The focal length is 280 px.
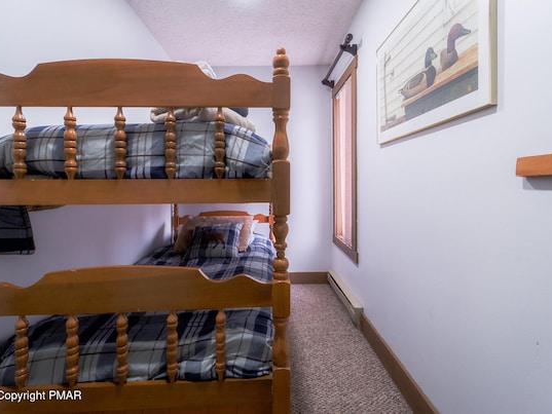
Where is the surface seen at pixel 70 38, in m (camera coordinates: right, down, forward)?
(-1.09, -0.90, 1.54)

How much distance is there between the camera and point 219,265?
1.94 m

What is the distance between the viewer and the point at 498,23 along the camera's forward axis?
2.72ft

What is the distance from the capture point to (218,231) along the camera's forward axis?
2337 millimetres

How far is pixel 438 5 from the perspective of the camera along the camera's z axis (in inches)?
43.4

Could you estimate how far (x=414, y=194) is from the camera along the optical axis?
1349mm

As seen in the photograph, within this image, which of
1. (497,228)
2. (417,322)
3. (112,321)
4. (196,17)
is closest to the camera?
(497,228)

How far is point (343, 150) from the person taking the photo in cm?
285

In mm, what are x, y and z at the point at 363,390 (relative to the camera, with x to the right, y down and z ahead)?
(469, 983, 1484)

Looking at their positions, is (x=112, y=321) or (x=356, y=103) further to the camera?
(x=356, y=103)

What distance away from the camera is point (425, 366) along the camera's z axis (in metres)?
1.25

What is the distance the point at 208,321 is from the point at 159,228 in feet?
6.32

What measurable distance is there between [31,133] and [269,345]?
1.03m

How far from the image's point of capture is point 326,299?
2.70 meters

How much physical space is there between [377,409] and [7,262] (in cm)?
179

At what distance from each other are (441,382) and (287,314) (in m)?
0.78

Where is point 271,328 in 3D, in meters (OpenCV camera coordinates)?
(-0.01, 0.45, 1.05)

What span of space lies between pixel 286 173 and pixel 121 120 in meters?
0.52

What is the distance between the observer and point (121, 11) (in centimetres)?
197

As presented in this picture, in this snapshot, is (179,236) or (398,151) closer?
(398,151)

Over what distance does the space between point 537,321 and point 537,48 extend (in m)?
0.71

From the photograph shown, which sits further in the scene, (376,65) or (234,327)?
(376,65)

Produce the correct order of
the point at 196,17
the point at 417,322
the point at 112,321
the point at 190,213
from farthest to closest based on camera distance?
the point at 190,213 → the point at 196,17 → the point at 417,322 → the point at 112,321
